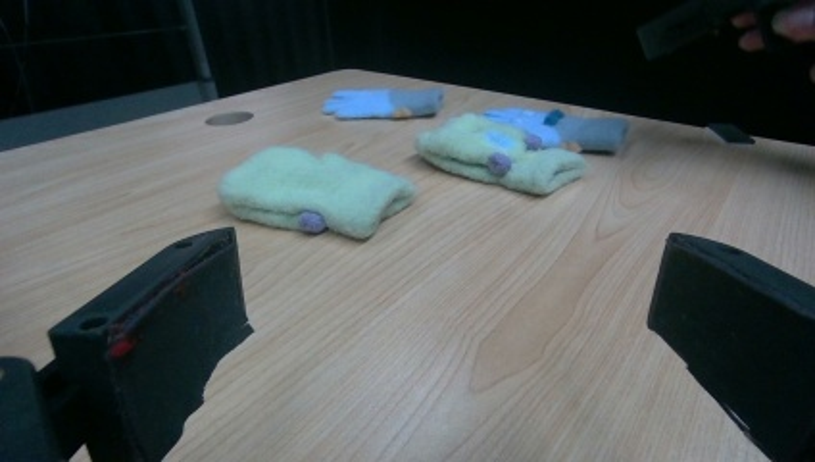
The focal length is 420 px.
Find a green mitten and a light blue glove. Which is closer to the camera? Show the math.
Green mitten: at (293, 189), depth: about 25.8 cm
Light blue glove: at (375, 102), depth: about 44.4 cm
Depths: 25.8 < 44.4
Answer: green mitten
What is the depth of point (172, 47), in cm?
149.6
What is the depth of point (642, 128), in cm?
39.0
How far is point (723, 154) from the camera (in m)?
0.33
